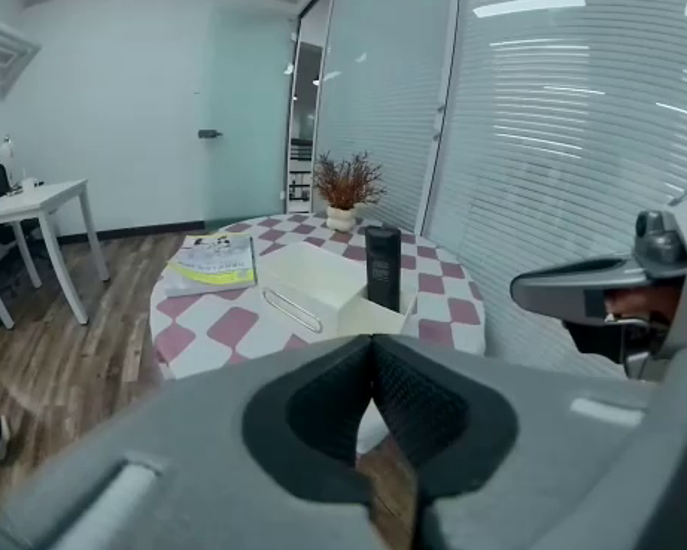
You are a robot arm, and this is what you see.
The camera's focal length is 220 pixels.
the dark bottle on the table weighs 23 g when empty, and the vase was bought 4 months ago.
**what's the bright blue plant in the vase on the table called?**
the plant in the vase isn't blue, it's a reddish-brown color, and i can't tell what kind it is.

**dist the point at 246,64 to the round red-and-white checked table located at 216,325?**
253.4 centimeters

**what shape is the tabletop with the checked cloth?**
round

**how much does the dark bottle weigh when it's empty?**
23 g

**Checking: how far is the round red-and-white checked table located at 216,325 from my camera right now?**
37.8 centimeters

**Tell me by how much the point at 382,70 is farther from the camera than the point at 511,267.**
18.3 centimeters

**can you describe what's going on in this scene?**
a gripper is pointed toward a table with a checked cloth, which holds a magazine or book, a cream box-like container, a dark bottle and a vase of reddish-brown sprigs. behind it are glass walls with blinds, a frosted glass door and a white wall. a white desk stands on the wood-look floor off to the left.

